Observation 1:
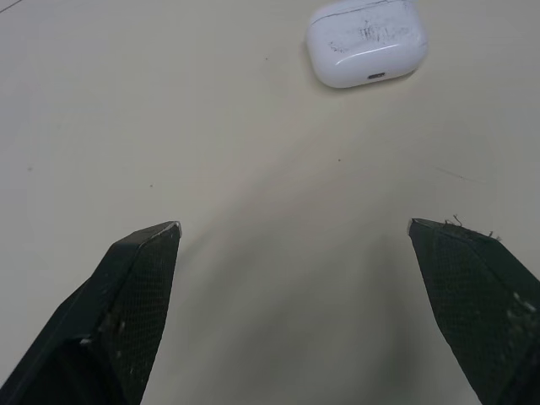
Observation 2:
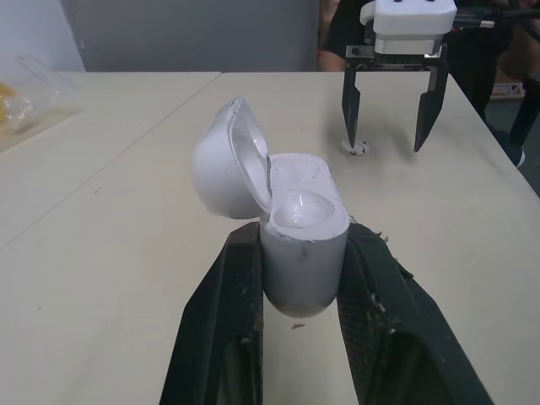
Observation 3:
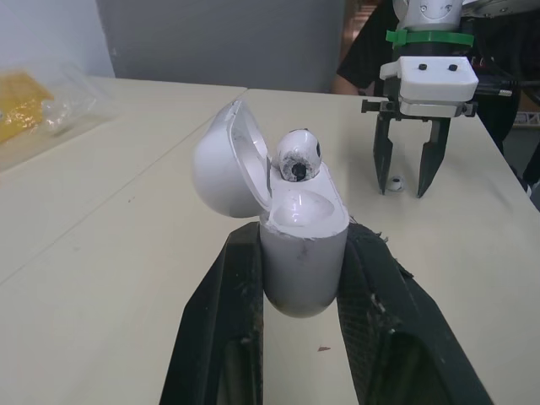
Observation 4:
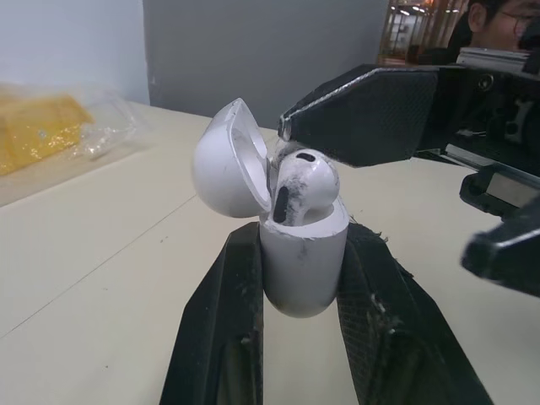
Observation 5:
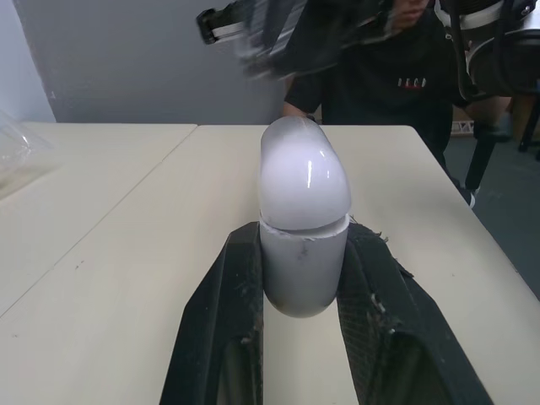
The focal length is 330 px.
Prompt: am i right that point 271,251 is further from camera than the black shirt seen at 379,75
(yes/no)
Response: no

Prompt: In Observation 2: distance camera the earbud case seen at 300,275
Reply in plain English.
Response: Close to 7.4 cm.

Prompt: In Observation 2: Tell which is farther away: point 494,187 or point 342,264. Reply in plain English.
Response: Point 494,187.

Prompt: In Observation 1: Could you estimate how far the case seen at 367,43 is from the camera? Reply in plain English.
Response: 13.5 cm from the camera.

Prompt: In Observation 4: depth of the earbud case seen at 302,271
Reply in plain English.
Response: 7.1 cm, roughly.

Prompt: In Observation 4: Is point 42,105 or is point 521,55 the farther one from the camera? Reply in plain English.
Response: Point 42,105 lies farther out.

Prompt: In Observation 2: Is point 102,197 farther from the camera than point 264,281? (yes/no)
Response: yes

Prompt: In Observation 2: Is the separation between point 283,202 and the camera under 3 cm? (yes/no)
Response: no

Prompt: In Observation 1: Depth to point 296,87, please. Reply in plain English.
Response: Roughly 15.6 cm.

